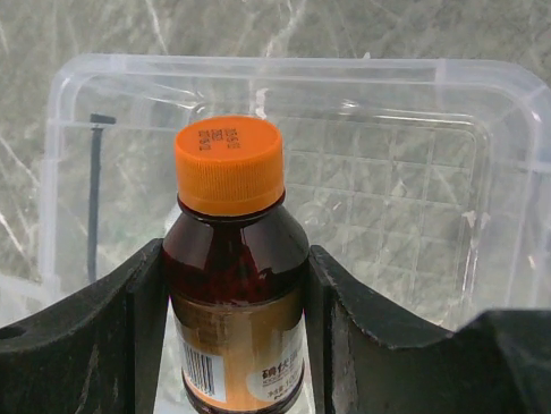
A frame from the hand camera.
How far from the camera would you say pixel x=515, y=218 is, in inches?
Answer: 10 in.
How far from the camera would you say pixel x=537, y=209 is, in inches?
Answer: 10 in.
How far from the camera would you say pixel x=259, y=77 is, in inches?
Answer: 12 in.
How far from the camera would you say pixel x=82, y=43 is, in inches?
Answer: 14 in.
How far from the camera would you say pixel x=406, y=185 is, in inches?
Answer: 11 in.
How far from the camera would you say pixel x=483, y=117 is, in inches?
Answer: 10 in.
